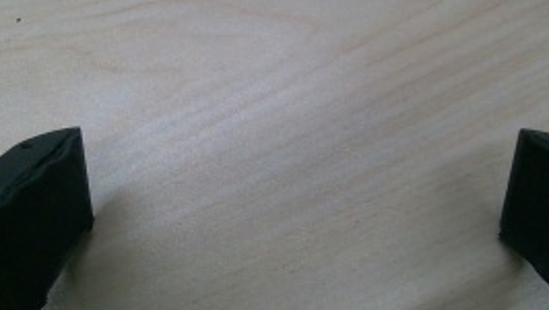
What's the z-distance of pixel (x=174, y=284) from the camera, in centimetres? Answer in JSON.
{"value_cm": 9.4}
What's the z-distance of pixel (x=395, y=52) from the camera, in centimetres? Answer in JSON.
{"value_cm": 11.9}
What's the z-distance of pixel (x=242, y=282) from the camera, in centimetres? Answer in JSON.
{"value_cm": 9.5}
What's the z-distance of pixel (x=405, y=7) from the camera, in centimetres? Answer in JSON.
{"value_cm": 12.5}
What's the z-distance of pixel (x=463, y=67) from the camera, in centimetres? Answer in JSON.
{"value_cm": 11.8}
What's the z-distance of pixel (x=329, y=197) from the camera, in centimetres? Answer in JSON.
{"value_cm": 10.3}
